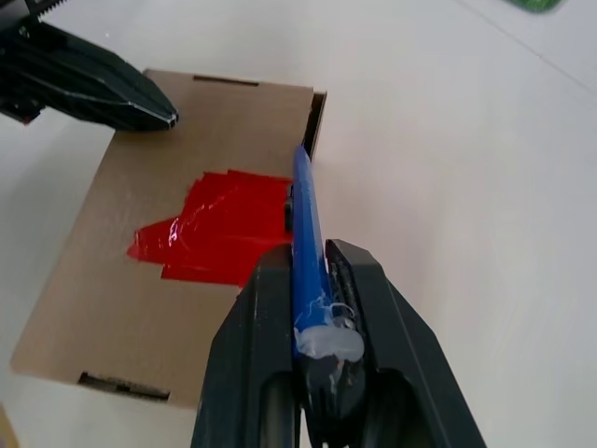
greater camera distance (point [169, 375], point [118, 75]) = point [118, 75]
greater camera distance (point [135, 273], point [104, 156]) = point [104, 156]
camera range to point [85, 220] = 14.7 centimetres
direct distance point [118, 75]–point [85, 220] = 6.0 centimetres
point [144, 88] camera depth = 15.0 centimetres
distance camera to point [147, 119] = 15.3 centimetres
